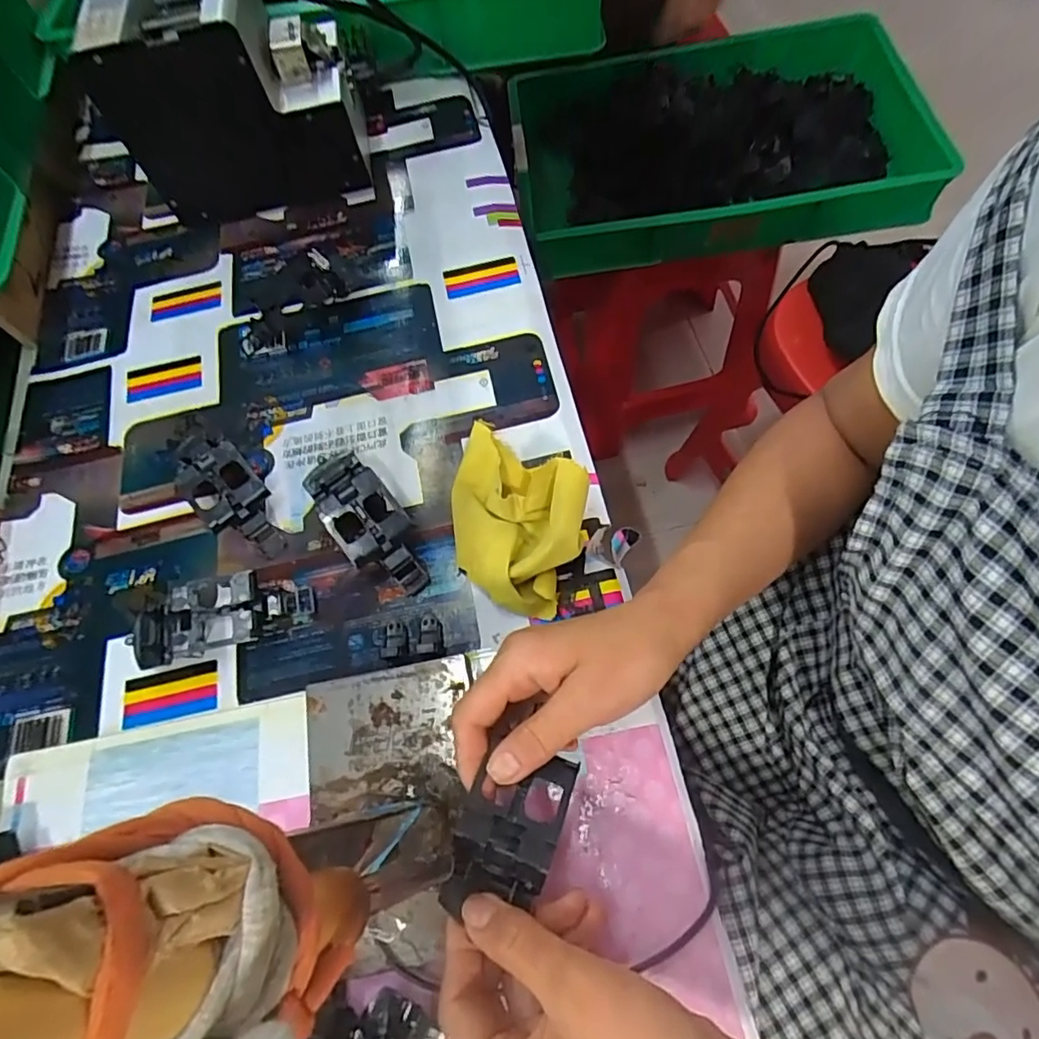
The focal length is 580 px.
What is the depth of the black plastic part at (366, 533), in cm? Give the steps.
Edge pixels: (319, 463), (420, 592)
Real size ≈ 11.0 cm
Apparent size = √((420 − 319)² + (592 − 463)²) = 164 px
Distance from the camera = focal length × real size / apparent size = 580 × 11.0 / 164 = 38.9 cm
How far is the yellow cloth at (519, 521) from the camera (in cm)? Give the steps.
Edge pixels: (492, 430), (493, 603)
Real size ≈ 11.0 cm
Apparent size = √((493 − 492)² + (603 − 430)²) = 173 px
Distance from the camera = focal length × real size / apparent size = 580 × 11.0 / 173 = 36.9 cm
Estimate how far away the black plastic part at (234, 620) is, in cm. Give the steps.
Edge pixels: (129, 641), (314, 590)
Real size ≈ 12.2 cm
Apparent size = √((314 − 129)² + (641 − 590)²) = 192 px
Distance from the camera = focal length × real size / apparent size = 580 × 12.2 / 192 = 36.9 cm
